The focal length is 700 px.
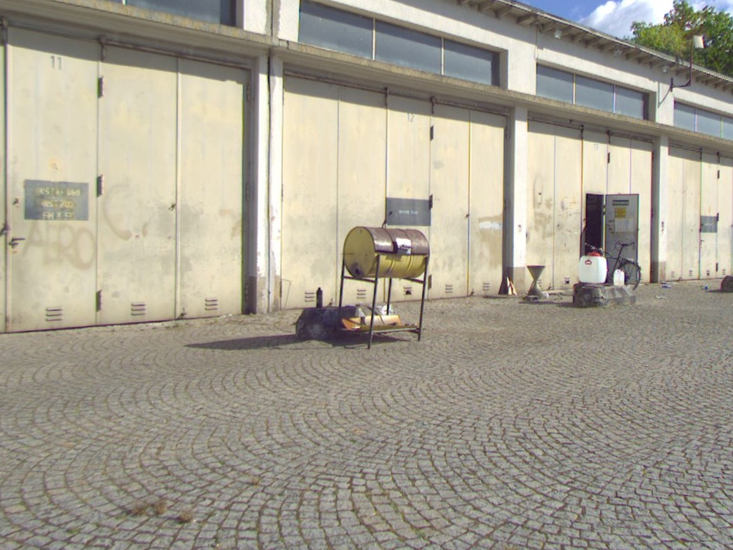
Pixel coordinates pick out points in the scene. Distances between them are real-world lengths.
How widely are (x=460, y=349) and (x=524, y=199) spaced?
7.10 metres

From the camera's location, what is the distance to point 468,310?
37.2ft

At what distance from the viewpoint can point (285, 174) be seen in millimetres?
10763

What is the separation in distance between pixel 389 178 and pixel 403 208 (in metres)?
0.62

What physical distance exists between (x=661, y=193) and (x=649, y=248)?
4.71 feet

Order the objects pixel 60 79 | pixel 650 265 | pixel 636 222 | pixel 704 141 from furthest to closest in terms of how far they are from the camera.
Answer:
pixel 704 141
pixel 650 265
pixel 636 222
pixel 60 79

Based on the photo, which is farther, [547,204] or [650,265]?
[650,265]

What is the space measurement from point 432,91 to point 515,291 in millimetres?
4217

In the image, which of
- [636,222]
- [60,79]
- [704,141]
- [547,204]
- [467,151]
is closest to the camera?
[60,79]

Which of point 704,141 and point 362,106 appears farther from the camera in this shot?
point 704,141

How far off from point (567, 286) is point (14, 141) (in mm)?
11537

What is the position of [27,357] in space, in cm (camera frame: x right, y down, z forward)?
(-343, 80, 714)

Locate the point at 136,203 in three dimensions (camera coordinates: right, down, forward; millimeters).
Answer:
(-3065, -920, 9294)

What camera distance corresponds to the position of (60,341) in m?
8.06

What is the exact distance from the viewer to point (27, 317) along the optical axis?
8.52 metres

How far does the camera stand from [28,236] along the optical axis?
27.9ft

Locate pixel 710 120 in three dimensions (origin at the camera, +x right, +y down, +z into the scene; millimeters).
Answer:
(9895, -4288, 19868)

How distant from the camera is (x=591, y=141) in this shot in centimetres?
1598

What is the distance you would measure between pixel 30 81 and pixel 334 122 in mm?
4585

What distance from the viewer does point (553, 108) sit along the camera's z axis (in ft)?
48.6

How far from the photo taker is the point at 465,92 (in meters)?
13.0

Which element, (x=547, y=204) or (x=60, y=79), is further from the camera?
(x=547, y=204)

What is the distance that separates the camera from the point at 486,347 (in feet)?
26.7
